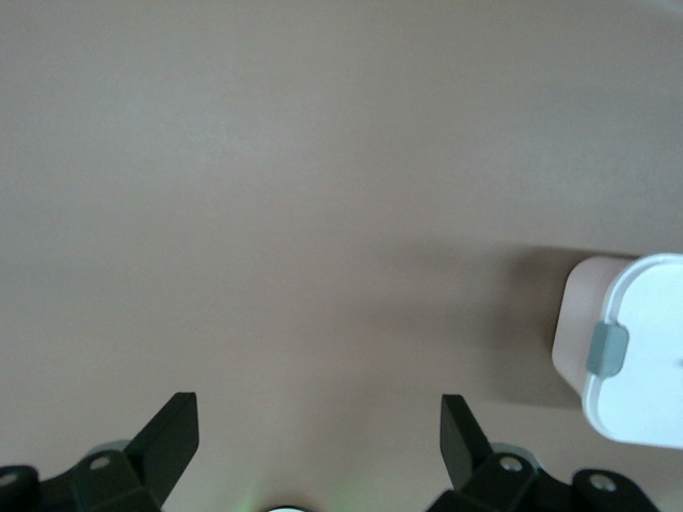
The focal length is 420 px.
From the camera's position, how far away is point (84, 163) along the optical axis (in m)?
0.580

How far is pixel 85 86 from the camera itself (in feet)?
1.845

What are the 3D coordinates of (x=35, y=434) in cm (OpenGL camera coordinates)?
(-49.0, -27.6, -65.0)

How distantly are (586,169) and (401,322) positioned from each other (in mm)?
351

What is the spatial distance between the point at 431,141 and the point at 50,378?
2.227 feet

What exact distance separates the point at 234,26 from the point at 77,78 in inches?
8.93

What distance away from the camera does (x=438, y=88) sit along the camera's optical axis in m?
0.574

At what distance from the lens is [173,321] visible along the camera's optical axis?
0.623 metres

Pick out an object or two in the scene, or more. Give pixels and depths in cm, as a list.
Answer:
- box (639,353): 48.3 cm

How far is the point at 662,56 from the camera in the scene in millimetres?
573

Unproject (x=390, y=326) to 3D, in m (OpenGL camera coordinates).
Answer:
(0.069, -0.101, -0.633)

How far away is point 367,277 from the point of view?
0.618m

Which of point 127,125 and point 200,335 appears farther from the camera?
point 200,335

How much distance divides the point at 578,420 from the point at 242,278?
584mm

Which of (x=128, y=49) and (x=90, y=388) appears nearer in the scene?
(x=128, y=49)

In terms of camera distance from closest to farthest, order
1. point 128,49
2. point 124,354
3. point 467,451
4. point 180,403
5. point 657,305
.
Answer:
point 467,451 < point 180,403 < point 657,305 < point 128,49 < point 124,354

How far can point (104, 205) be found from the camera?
1.939ft

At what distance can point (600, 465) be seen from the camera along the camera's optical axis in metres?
0.682
